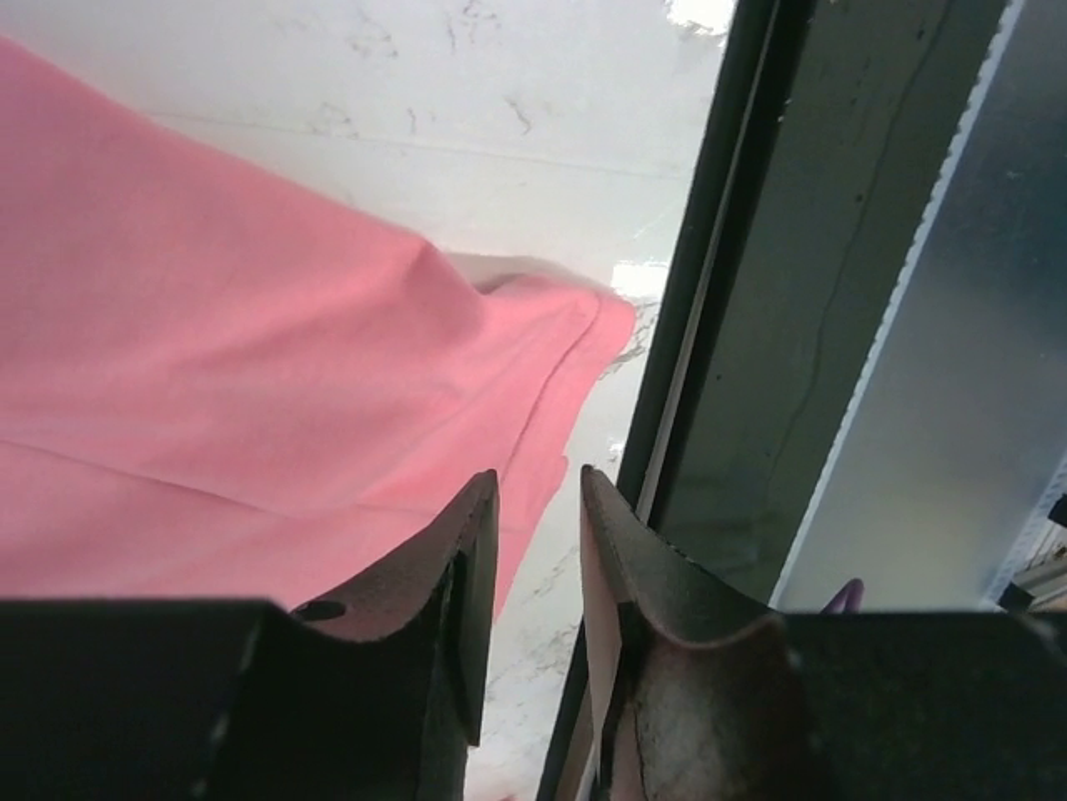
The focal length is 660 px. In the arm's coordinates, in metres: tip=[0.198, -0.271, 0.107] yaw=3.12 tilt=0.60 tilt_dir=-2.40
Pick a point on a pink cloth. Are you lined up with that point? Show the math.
Pink cloth: at (254, 382)
Going straight down, the gripper lands at: (413, 339)
Error right in the image ≈ -0.053 m
Error up in the image ≈ -0.004 m
Image right, in the arm's axes = (cos(yaw), sin(yaw)) = (cos(3.12), sin(3.12)) = (-1.000, 0.022)
Image up, in the arm's axes = (-sin(yaw), cos(yaw)) = (-0.022, -1.000)
Move = error right · image right + error up · image up = -0.053 · (-1.000, 0.022) + (-0.004) · (-0.022, -1.000) = (0.053, 0.003) m
New position = tip + move = (0.198, -0.271) + (0.053, 0.003) = (0.251, -0.268) m
Distance to move = √(0.053² + 0.003²) = 0.053 m
Lined up (within 0.02 m)? 0.053 ≥ 0.02, so no
